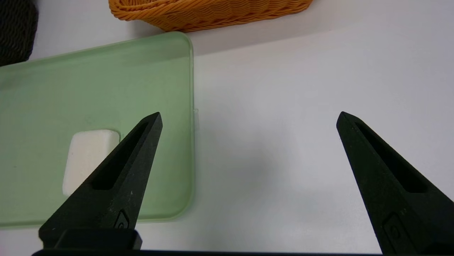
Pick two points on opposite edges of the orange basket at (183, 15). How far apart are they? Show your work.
True span ≈ 22.6 cm
Edge pixels: (114, 16), (282, 16)
Apparent span = 282 - 114 = 168 px
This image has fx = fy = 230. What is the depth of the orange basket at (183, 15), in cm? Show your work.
Depth = focal length * true span / apparent span = 230 * 22.6 / 168 = 30.9 cm
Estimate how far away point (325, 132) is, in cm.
27.3
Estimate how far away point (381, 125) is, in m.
0.263
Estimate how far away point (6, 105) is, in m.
0.389
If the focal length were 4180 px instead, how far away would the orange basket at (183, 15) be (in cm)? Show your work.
Depth = focal length * true span / apparent span = 4180 * 22.6 / 168 = 562.3 cm
